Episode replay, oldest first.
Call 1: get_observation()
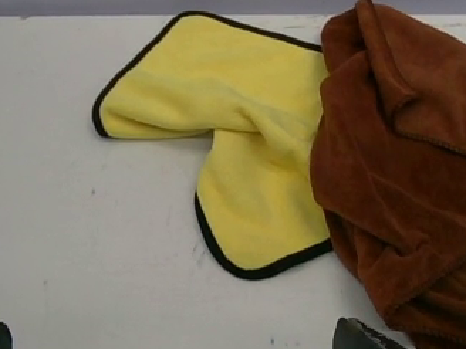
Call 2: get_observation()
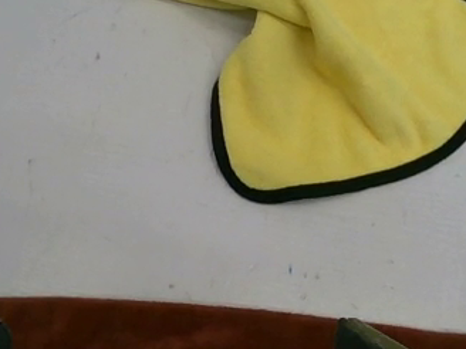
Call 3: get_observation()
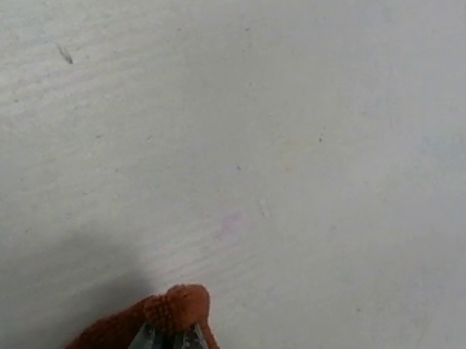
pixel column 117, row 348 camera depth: 6.3 in
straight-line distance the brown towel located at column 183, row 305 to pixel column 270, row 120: 2.9 in
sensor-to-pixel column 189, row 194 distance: 7.0 in
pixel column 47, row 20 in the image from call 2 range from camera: 15.8 in
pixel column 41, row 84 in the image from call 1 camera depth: 21.5 in
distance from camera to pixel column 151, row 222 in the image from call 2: 14.0 in
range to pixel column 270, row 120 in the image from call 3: 7.6 in
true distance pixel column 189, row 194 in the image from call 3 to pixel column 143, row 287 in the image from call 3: 1.3 in
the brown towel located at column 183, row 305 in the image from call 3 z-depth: 5.8 in
